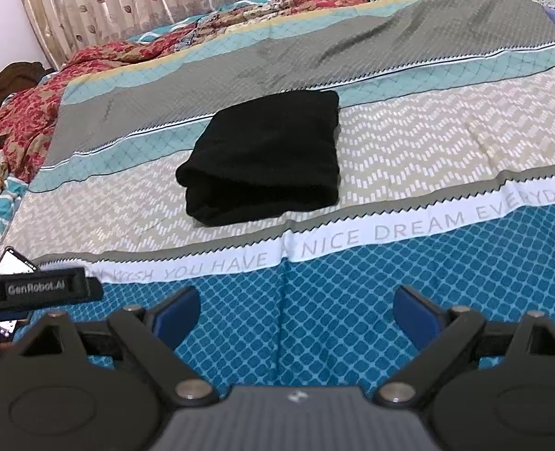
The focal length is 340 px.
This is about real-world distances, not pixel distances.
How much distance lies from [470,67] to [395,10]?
0.24 meters

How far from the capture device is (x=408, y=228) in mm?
321

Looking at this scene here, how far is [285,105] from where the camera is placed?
1.536ft

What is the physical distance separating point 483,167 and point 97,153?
2.557 feet

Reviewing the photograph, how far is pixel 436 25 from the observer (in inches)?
22.33

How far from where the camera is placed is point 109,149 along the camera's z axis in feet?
2.36

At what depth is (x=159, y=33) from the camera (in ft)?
3.88

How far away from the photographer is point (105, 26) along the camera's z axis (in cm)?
122.0

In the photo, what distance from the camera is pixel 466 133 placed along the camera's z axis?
15.60 inches

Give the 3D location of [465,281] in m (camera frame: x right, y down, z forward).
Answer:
(0.154, 0.048, 0.253)

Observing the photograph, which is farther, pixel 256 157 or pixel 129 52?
pixel 129 52

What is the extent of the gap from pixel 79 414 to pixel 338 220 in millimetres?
330

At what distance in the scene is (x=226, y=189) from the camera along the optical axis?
1.369 feet

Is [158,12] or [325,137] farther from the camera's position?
[158,12]

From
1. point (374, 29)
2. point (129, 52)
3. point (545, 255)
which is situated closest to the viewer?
point (545, 255)

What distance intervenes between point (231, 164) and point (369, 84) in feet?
1.08

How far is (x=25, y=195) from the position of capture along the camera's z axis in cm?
75.1

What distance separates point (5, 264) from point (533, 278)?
677 millimetres

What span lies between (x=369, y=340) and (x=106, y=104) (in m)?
0.89

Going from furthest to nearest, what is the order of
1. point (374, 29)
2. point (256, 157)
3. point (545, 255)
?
point (374, 29), point (256, 157), point (545, 255)

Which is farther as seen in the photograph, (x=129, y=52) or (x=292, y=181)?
(x=129, y=52)

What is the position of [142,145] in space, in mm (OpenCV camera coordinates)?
(-294, -169, 691)

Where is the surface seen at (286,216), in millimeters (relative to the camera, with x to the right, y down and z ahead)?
(10, -10, 395)
